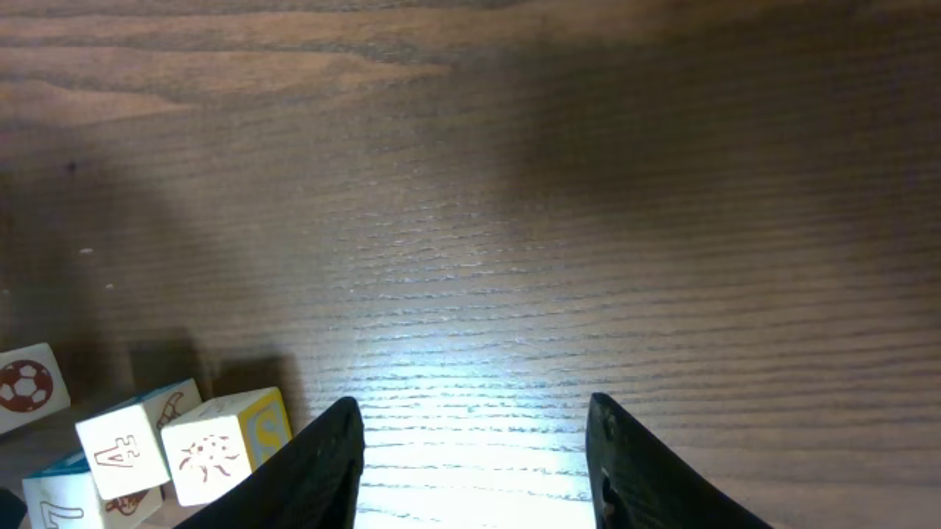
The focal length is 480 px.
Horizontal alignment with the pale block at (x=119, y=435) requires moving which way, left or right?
Left.
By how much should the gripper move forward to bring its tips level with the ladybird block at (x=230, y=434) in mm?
53 millimetres.
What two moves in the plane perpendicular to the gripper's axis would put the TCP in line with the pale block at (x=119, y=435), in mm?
Left by 126 millimetres, then down by 57 millimetres.
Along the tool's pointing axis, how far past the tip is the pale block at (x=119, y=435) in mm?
57 millimetres.
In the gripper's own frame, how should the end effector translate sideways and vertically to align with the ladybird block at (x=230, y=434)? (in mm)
Left by 82 millimetres, then down by 52 millimetres.
